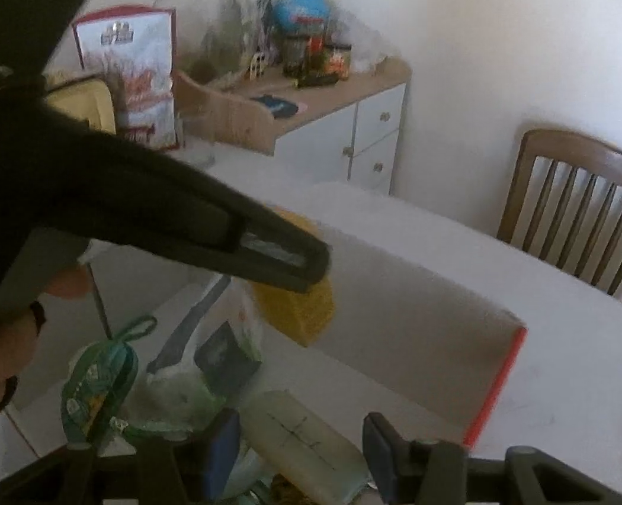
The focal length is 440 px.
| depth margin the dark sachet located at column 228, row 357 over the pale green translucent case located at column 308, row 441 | 6 inches |
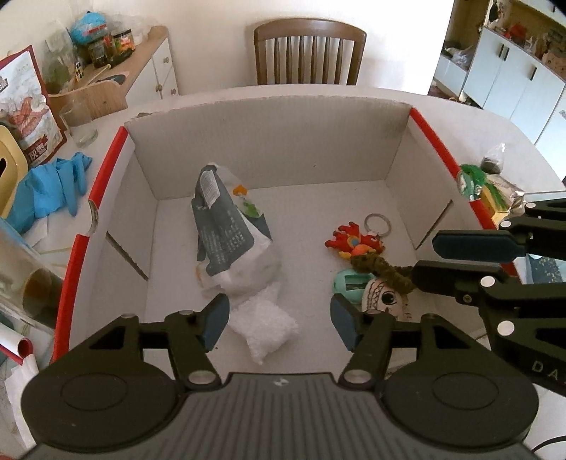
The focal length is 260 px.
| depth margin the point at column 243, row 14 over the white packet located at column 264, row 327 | 21 inches |
